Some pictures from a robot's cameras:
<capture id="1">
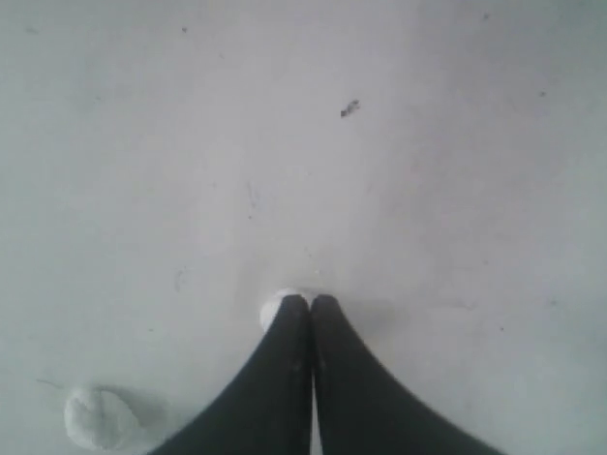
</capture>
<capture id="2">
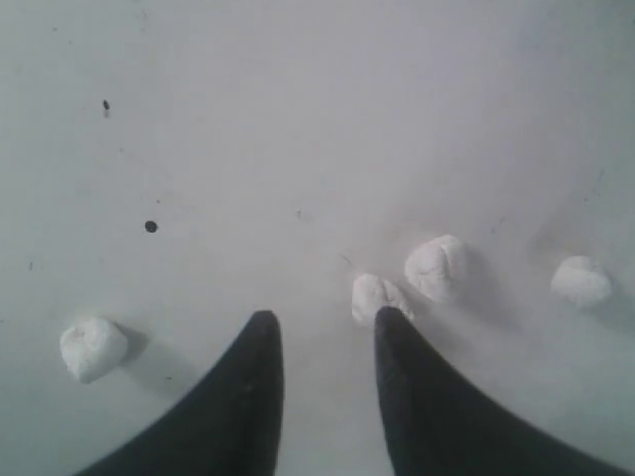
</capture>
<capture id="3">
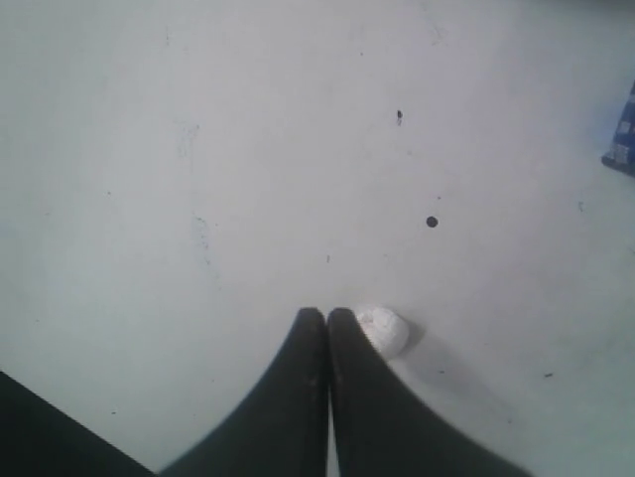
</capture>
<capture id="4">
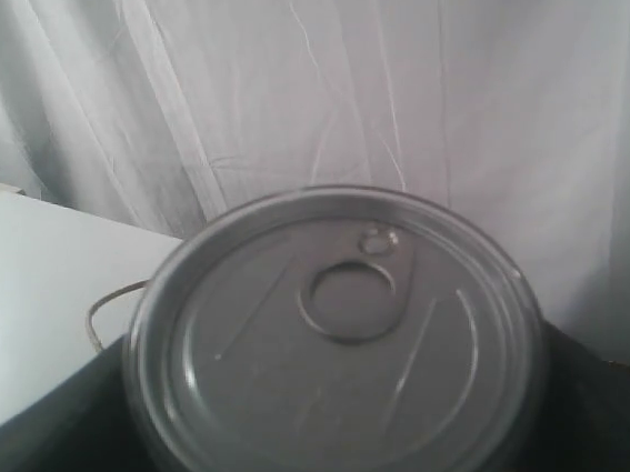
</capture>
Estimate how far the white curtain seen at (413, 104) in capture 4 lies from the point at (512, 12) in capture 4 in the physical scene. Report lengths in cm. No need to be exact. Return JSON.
{"result_cm": 13}

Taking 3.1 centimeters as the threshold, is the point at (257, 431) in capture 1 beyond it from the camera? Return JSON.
{"result": true}

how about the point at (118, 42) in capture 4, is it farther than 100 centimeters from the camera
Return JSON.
{"result": false}

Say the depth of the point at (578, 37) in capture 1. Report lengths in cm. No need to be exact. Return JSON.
{"result_cm": 16}

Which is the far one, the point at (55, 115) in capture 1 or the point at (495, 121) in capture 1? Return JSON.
{"result": "point at (495, 121) in capture 1"}

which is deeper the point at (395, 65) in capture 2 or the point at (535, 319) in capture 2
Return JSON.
{"result": "point at (535, 319) in capture 2"}

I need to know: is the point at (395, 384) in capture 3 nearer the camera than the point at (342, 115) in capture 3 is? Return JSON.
{"result": true}

